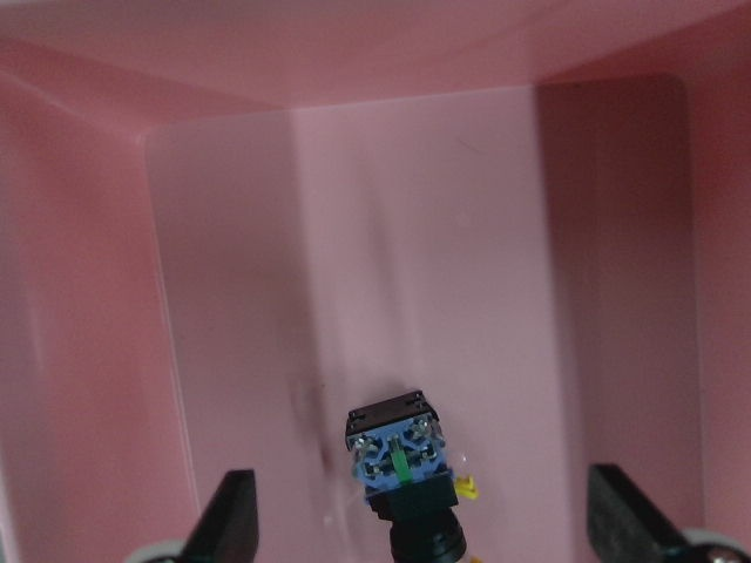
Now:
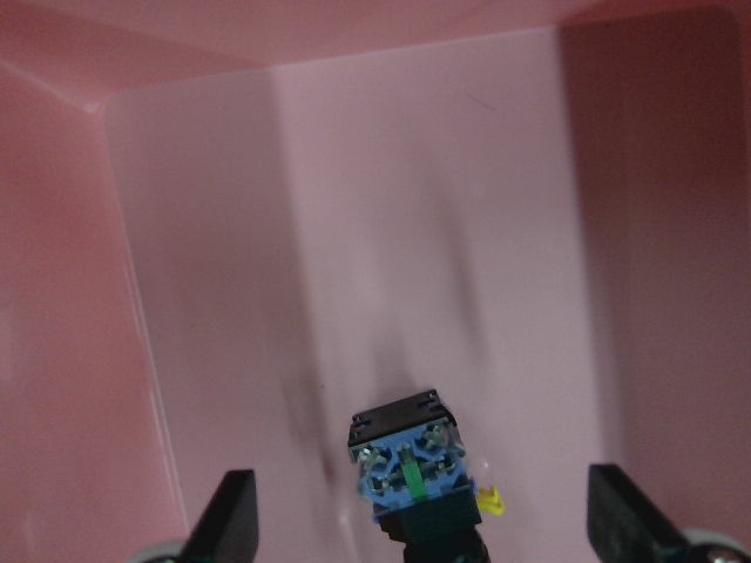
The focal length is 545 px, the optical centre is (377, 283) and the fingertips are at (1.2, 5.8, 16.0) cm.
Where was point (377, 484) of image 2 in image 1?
[369, 469]
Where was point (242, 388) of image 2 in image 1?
[253, 385]
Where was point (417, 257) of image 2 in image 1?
[409, 275]
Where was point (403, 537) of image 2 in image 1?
[390, 516]
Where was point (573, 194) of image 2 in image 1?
[544, 226]
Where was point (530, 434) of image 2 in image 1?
[503, 432]
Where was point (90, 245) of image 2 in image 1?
[129, 256]
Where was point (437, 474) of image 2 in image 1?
[421, 461]
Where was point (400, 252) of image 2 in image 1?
[395, 270]
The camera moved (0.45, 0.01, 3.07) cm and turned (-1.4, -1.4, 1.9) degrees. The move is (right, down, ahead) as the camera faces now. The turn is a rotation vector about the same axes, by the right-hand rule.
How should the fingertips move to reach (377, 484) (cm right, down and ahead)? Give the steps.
Match in image 1: (369, 469)
Lens distortion: small
Corrected for the turn = (369, 469) rotated by (1.4, 1.4, -1.9) degrees = (388, 454)
Shift in y = 454 - 484 = -30 px
Pixels from centre = 454 - 283 = 171 px
Depth = (focal length · move down - pixels from centre · move ahead) / shift = (545 · 0.01 - 171 · 3.07) / (-30) = (5.45 - 524.97) / (-30) = -519.52 / (-30) = 17.3 cm
Right of the camera = (x - centre x) · depth / focal length = (377 - 377) · 17.3 / 545 = 0.0 cm
Down from the camera = (y - centre y) · depth / focal length = (484 - 283) · 17.3 / 545 = 6.4 cm
Offset = (right, down, depth) - fingertips = (0.0, 6.4, 17.3) - (1.2, 5.8, 16.0) = (-1.2, 0.6, 1.3) cm
Between the fingers? maybe
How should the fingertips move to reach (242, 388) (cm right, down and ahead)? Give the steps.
Match in image 1: (253, 385)
Lens distortion: small
Corrected for the turn = (253, 385) rotated by (1.4, 1.4, -1.9) degrees = (271, 375)
Shift in x = 271 - 242 = 29 px
Pixels from centre = 271 - 377 = -106 px
Depth = (focal length · move right - pixels from centre · move ahead) / shift = (545 · 0.45 - (-106) · 3.07) / 29 = (245.25 - (-325.42)) / 29 = 570.67 / 29 = 19.7 cm
Right of the camera = (x - centre x) · depth / focal length = (242 - 377) · 19.7 / 545 = -4.9 cm
Down from the camera = (y - centre y) · depth / focal length = (388 - 283) · 19.7 / 545 = 3.8 cm
Offset = (right, down, depth) - fingertips = (-4.9, 3.8, 19.7) - (1.2, 5.8, 16.0) = (-6.1, -2.0, 3.7) cm
Between the fingers? no
